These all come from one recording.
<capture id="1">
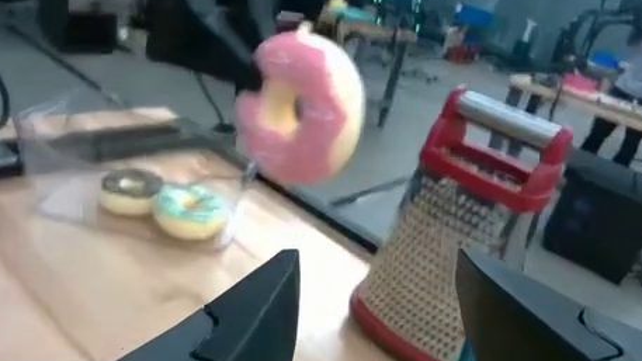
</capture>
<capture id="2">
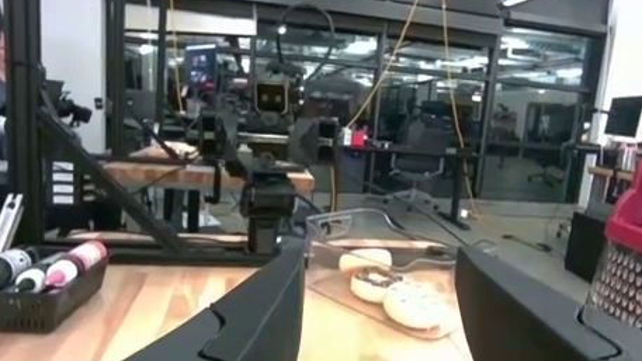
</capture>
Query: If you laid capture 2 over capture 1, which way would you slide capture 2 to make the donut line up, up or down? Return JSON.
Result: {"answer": "up"}
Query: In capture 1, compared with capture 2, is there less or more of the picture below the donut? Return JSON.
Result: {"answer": "more"}
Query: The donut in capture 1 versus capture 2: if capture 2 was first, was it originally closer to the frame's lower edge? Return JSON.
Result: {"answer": "yes"}
